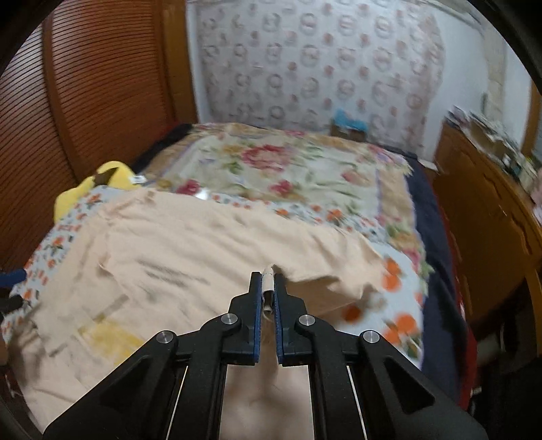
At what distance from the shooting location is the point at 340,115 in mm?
1595

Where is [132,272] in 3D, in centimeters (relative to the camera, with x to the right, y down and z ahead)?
(-17.0, 6.1, 22.2)

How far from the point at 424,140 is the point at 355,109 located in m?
0.734

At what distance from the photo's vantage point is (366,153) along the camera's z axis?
102.3 cm

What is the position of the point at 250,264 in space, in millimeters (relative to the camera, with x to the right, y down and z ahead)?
(-17, 43, 225)

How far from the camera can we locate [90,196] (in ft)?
1.218

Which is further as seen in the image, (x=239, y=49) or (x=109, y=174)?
(x=239, y=49)

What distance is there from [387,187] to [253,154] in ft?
2.213

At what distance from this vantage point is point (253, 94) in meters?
1.751

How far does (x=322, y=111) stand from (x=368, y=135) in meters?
0.465

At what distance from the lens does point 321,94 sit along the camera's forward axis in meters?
1.548

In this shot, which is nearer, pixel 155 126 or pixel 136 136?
pixel 136 136

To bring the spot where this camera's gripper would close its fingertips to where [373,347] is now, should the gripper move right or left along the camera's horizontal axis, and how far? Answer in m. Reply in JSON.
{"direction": "right", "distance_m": 0.037}

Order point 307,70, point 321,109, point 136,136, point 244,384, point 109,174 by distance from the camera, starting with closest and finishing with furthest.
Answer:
point 244,384
point 109,174
point 136,136
point 307,70
point 321,109

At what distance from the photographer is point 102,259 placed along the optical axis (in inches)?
9.38

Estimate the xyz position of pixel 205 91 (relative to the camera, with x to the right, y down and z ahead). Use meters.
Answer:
(-0.651, -1.439, 1.847)

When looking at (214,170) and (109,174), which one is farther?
(214,170)

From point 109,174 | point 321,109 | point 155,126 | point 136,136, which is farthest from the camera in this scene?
point 321,109

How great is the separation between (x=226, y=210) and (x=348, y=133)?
157.4 centimetres

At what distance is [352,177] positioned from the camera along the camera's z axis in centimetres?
86.9

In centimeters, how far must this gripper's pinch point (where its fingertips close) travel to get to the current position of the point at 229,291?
8.9

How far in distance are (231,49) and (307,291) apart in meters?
2.189

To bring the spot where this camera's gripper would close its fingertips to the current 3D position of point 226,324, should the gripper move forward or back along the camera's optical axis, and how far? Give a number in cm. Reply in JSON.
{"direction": "back", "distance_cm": 5.8}

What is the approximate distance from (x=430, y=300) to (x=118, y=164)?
109.7 cm

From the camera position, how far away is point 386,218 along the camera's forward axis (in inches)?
26.21

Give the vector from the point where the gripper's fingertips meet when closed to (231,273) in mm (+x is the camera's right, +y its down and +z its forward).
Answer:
(-37, 16, 89)

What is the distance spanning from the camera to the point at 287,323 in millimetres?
75
